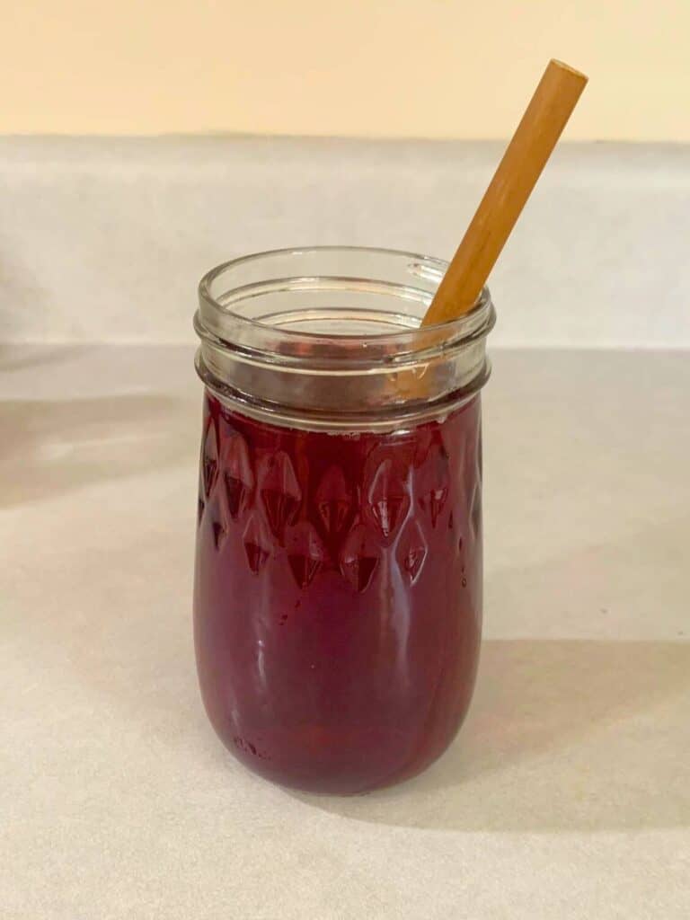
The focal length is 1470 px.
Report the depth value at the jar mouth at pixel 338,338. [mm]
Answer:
340 millimeters.
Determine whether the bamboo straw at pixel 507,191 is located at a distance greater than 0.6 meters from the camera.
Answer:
Nope.
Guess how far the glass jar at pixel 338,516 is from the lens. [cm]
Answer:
35.1 centimeters.
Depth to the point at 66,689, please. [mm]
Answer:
426 millimeters.
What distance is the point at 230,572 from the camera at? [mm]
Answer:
372 millimeters.
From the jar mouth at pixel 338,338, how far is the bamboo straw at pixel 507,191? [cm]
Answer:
5.2 centimeters.
